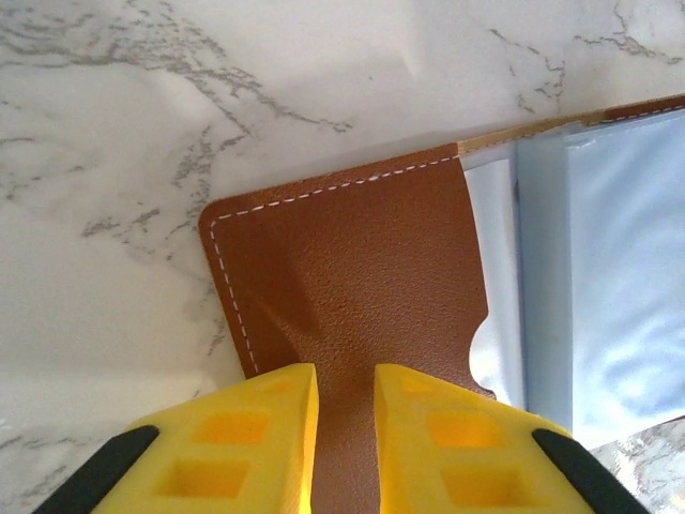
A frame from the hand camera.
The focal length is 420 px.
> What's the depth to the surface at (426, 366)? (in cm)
10.5 cm
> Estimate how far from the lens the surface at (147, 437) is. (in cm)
6.1 cm
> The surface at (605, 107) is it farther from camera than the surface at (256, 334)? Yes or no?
yes
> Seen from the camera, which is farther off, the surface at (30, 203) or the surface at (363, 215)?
the surface at (363, 215)
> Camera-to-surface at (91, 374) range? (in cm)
7.6 cm
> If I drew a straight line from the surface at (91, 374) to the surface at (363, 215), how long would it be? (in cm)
6.0 cm
